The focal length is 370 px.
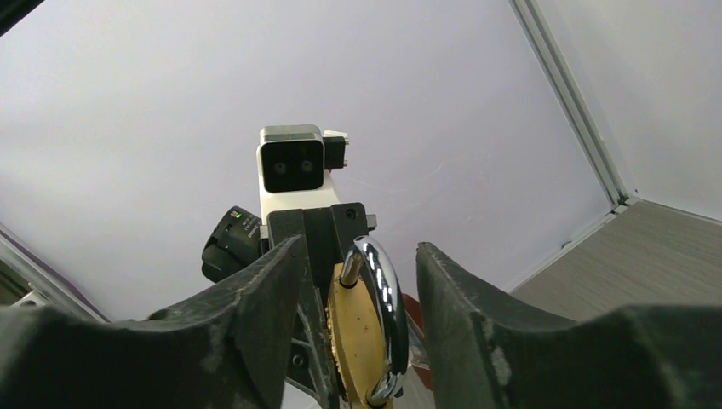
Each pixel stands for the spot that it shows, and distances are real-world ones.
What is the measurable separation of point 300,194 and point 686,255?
0.681 metres

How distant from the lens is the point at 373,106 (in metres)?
0.709

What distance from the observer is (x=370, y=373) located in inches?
5.65

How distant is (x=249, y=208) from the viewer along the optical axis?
0.723 meters

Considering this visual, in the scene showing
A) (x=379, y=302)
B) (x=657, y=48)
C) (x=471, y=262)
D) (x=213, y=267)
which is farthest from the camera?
(x=471, y=262)

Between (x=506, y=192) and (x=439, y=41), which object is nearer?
(x=439, y=41)

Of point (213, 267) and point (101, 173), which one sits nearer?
point (213, 267)

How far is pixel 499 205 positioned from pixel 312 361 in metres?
0.707

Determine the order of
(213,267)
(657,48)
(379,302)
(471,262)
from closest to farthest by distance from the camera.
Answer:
1. (379,302)
2. (213,267)
3. (657,48)
4. (471,262)

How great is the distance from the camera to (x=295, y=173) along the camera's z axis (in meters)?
0.253

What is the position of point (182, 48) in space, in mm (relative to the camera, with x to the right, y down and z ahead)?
(-314, -274, 635)

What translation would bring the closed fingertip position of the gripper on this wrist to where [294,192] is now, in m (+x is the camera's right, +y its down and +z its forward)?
(-0.046, -0.026, 0.111)

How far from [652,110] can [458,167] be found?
0.336 m

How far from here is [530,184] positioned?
0.802 metres

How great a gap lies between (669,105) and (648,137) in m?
0.093

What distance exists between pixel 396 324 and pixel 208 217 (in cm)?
68.6

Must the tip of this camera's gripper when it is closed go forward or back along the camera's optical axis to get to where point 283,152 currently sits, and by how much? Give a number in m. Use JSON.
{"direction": "forward", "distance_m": 0.092}

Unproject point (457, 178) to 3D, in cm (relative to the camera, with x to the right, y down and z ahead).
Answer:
(19.9, -5.7, 77.4)

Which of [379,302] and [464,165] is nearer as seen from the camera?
[379,302]

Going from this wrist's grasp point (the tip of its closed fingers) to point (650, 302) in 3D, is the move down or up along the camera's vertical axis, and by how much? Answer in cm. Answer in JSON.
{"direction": "down", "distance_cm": 13.7}

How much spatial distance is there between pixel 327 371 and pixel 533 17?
0.758 m

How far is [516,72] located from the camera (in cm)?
73.2

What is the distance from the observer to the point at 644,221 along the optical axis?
0.714 meters

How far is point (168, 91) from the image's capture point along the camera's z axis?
2.131ft

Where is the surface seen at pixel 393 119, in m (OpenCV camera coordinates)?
(0.060, -0.169, 0.722)

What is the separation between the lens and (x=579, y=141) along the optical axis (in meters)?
0.791

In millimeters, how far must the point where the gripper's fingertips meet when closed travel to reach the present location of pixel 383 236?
638
